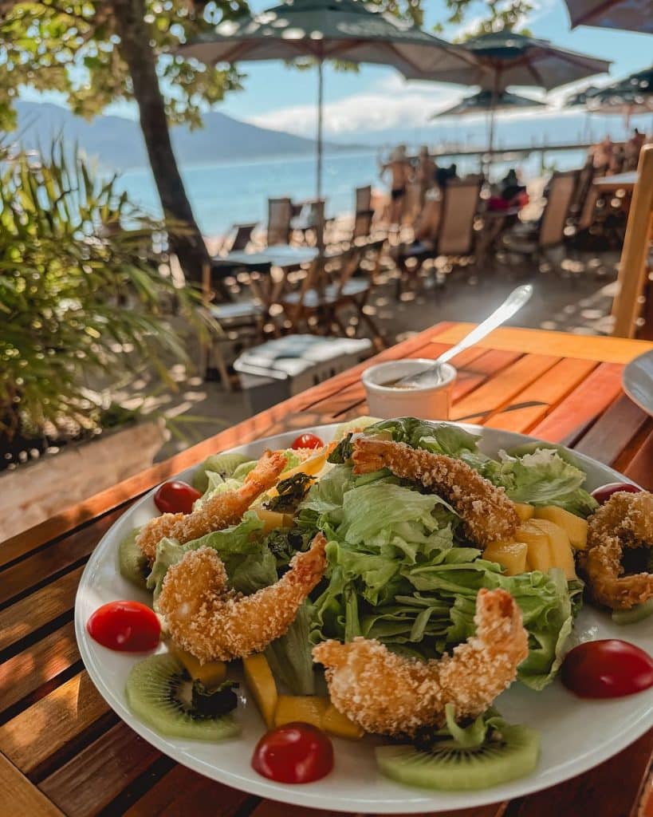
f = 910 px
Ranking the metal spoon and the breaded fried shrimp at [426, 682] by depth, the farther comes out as the metal spoon.
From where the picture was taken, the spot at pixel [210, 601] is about 342 mm away.
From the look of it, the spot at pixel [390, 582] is 348 mm from the camera.
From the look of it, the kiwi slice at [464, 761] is 301 mm from the camera.
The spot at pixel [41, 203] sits 815 mm from the camera.
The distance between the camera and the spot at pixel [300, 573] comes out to 337 mm.
